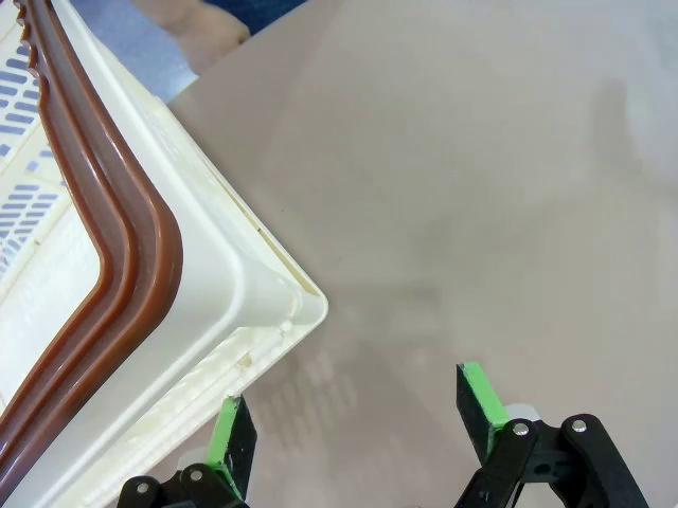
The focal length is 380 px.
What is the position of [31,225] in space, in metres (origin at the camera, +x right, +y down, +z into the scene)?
(-0.277, -0.034, 0.275)

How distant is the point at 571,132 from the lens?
10.34 inches

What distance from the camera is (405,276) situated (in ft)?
0.832

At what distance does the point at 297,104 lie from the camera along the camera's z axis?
27.9 centimetres

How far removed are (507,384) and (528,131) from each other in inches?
7.58

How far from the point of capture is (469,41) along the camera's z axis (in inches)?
11.05

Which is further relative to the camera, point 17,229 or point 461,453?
point 17,229

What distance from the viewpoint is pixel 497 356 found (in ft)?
0.788

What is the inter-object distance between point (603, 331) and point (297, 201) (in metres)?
0.249

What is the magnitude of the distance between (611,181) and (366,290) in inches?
8.87

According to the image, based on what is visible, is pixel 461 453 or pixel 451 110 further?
pixel 451 110

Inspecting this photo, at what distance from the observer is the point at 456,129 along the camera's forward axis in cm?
26.8

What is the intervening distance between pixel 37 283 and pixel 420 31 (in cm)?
41.1

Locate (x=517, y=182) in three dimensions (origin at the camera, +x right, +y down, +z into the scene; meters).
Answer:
(0.137, -0.059, 0.259)

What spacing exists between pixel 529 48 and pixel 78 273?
0.441m

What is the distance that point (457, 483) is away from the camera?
227 mm

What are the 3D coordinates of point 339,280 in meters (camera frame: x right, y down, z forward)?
(0.005, 0.012, 0.256)

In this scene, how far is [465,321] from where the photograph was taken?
246 millimetres

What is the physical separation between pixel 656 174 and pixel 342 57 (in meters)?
0.299

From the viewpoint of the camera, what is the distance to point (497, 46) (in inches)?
10.98
